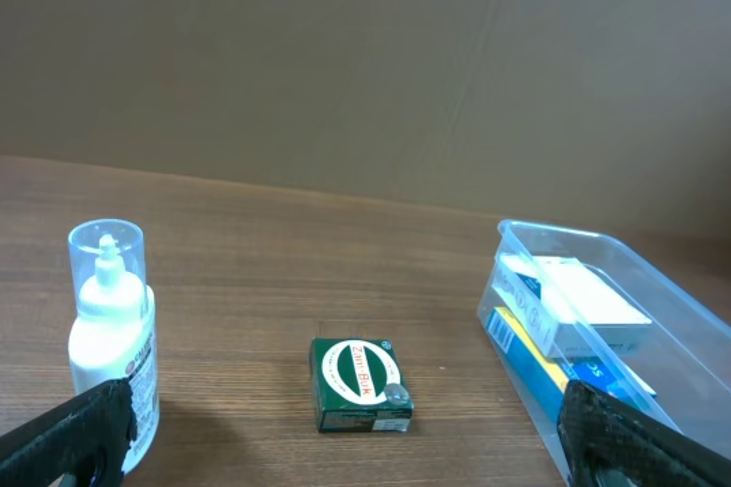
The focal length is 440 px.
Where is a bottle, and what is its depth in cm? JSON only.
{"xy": [113, 340], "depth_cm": 19.5}
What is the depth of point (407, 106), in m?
0.59
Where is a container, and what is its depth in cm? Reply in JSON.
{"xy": [716, 381], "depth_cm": 31.9}
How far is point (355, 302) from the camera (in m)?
0.42
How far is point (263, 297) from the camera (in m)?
0.40
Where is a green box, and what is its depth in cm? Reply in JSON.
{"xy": [358, 387], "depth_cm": 29.5}
